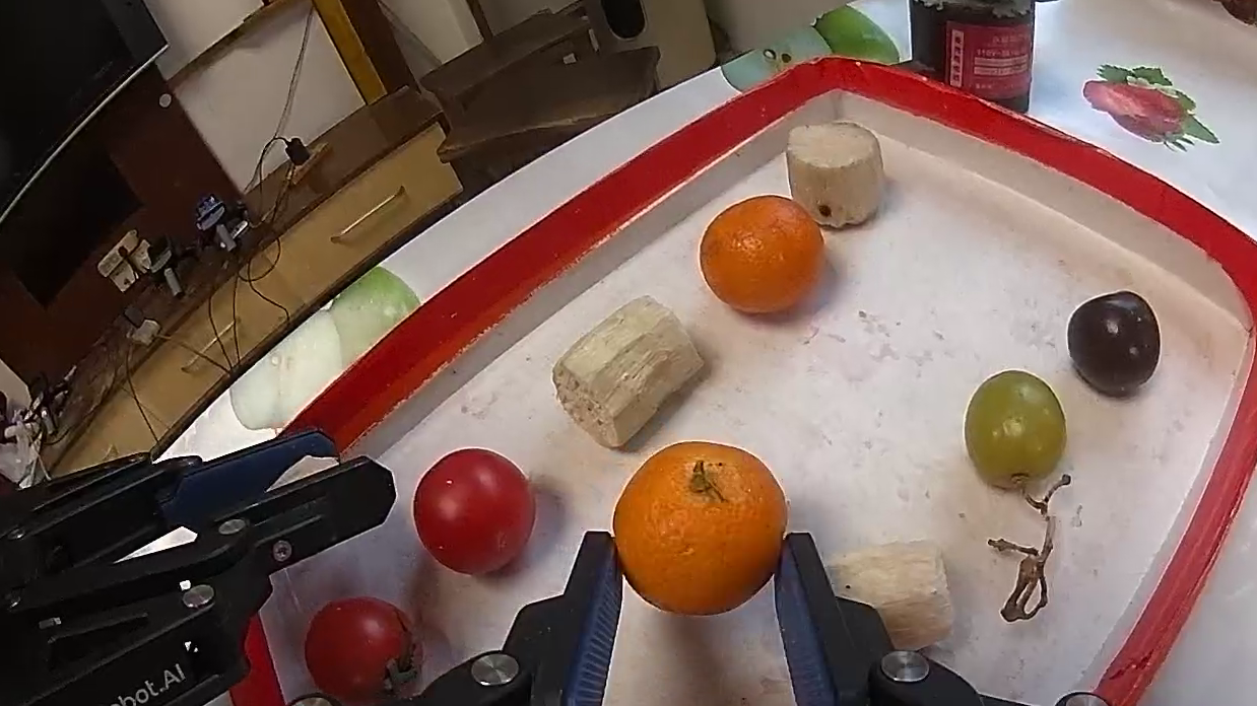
Making a two-panel strip of the dark plum and the round orange fruit located at 765,242 arranged as they are in the photo, which panel goes on the left, the round orange fruit located at 765,242 or the dark plum?
Answer: The round orange fruit.
In a horizontally flipped print of this photo, which half, right or left, should you tell a friend to check for the dark plum?
Answer: Left.
Turned a quarter turn counterclockwise, would the round orange fruit located at 765,242 sit above the green grape located at 1012,417 in the picture?
Answer: No.
